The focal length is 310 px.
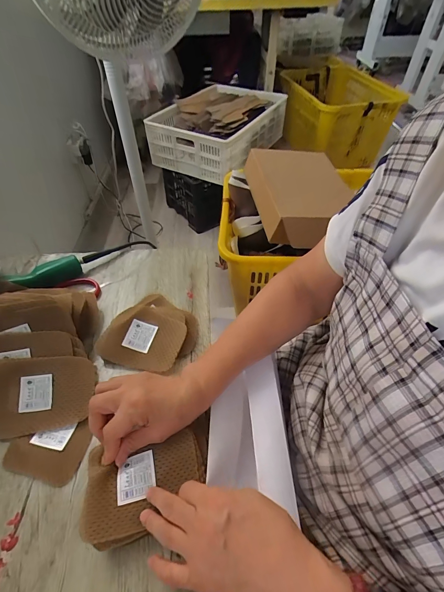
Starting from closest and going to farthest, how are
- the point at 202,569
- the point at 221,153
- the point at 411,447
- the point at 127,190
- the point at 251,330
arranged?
the point at 411,447
the point at 202,569
the point at 251,330
the point at 221,153
the point at 127,190

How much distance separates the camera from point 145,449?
353mm

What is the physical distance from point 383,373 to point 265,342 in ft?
0.624

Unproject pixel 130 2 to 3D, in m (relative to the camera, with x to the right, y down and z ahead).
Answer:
(-0.195, -0.625, 0.654)

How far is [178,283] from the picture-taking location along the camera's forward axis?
0.577 meters

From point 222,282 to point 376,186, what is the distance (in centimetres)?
113.5

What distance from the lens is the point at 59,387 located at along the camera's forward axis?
16.45 inches

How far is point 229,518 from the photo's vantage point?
25.3 centimetres

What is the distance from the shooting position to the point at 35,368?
42.1cm

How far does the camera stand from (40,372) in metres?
0.421

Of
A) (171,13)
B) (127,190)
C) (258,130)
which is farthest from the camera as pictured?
(127,190)

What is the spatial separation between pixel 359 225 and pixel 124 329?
36.0cm

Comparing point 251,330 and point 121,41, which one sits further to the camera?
point 121,41

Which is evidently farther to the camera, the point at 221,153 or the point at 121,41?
the point at 221,153

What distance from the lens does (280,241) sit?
0.885 metres

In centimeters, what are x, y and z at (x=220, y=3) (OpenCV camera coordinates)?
(-1.0, -159.3, 167.0)

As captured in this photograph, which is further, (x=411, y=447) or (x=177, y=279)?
(x=177, y=279)

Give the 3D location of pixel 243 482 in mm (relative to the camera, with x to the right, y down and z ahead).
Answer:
(26, 219, 361)

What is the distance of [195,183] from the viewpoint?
141.8cm

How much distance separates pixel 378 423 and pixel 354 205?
0.690ft

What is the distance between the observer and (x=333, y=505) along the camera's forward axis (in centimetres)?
32.0

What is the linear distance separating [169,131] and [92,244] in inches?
29.99

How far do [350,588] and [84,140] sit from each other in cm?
167.1
